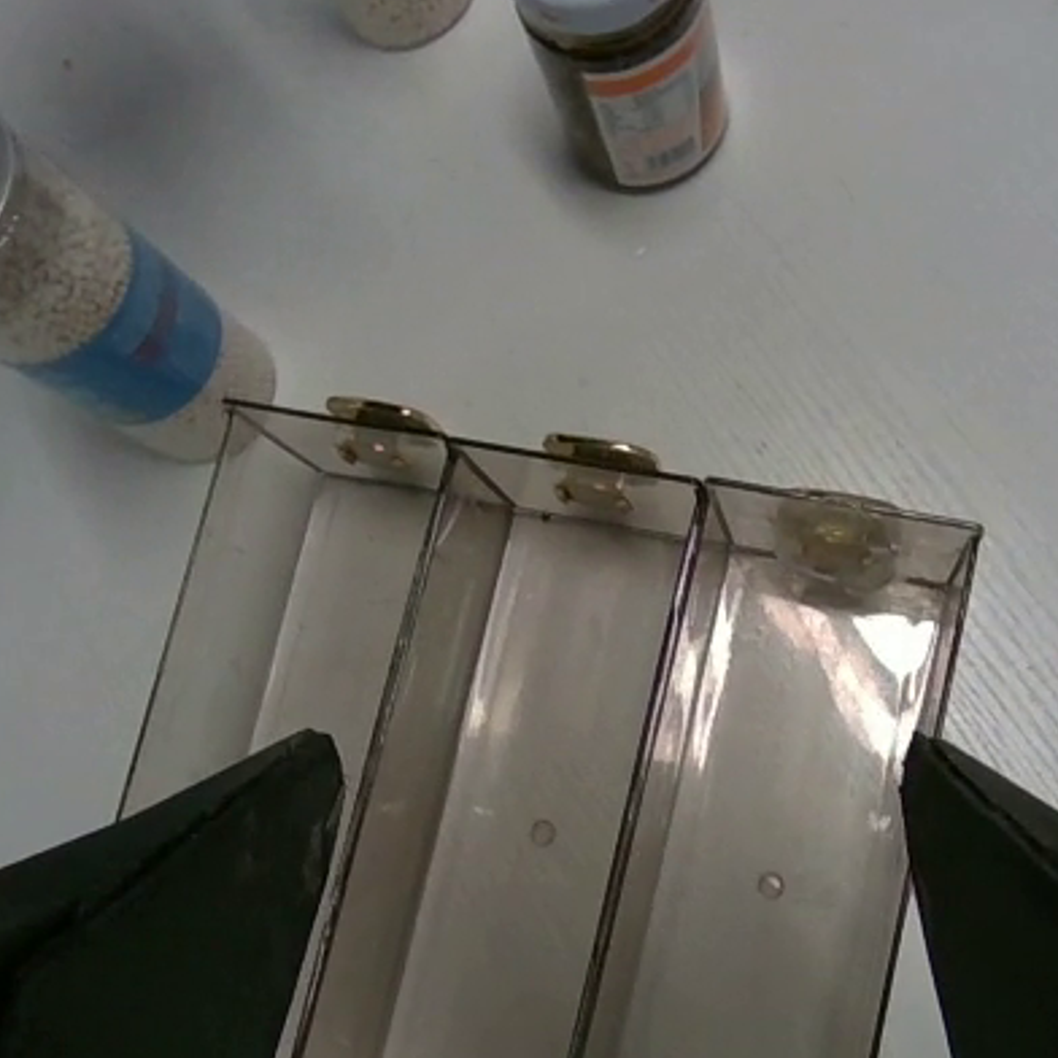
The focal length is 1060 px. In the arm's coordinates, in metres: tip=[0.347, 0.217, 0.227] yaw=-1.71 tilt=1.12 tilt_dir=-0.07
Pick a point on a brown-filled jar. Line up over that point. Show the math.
Brown-filled jar: at (624, 47)
Spot straight below the gripper: (734, 834)
Error right in the image: about -0.025 m
Error up in the image: about 0.234 m
Image right, in the arm's axes = (cos(yaw), sin(yaw)) = (cos(-1.71), sin(-1.71)) = (-0.139, -0.990)
Image up, in the arm's axes = (-sin(yaw), cos(yaw)) = (0.990, -0.139)
Move = error right * image right + error up * image up = -0.025 * (-0.139, -0.990) + 0.234 * (0.990, -0.139) = (0.235, -0.008) m
New position = tip + move = (0.347, 0.217) + (0.235, -0.008) = (0.582, 0.209) m
Distance to move = sqrt(0.235^2 + (-0.008)^2) = 0.235 m
Lined up before moving (within 0.02 m)? 0.235 >= 0.02, so no
